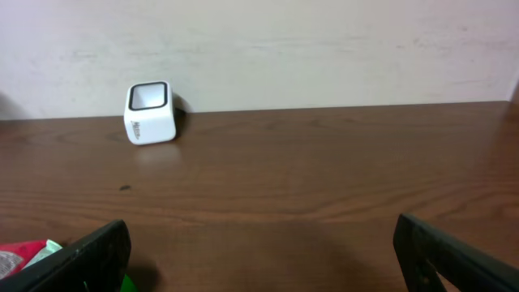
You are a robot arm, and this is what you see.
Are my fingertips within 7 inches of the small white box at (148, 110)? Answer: no
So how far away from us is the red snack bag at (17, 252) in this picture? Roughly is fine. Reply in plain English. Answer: Depth: 10 inches.
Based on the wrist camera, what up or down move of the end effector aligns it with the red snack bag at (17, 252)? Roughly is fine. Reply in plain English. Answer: About 5 inches down.
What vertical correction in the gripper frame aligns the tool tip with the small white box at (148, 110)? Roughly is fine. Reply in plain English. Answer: You'd move 3 inches down.
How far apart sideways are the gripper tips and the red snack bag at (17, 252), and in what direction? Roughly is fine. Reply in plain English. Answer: Probably 10 inches to the left.
